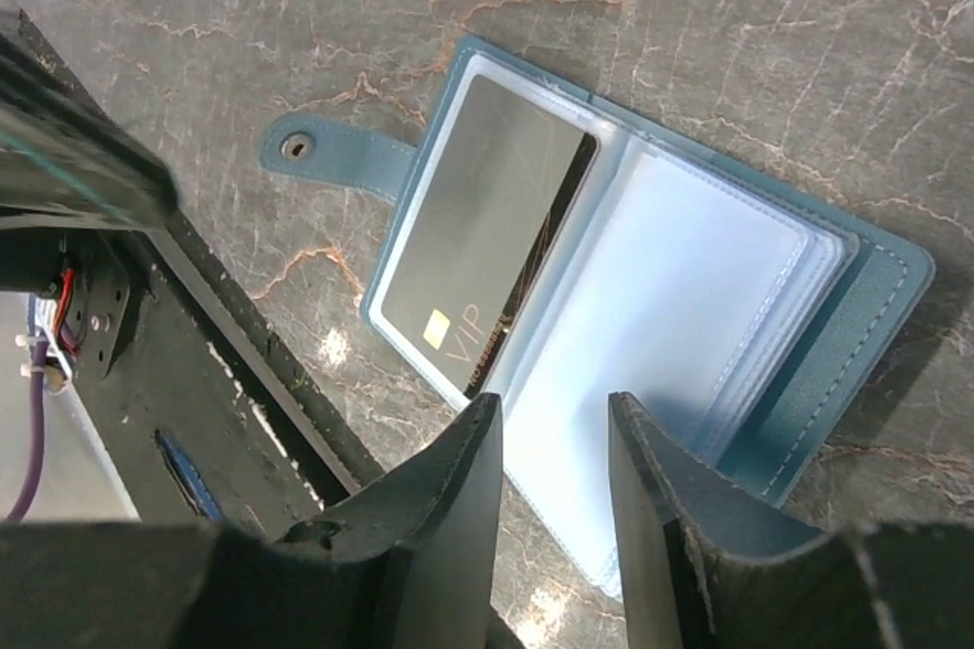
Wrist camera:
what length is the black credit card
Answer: Approx. 0.084 metres
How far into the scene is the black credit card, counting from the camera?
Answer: Approx. 0.188 metres
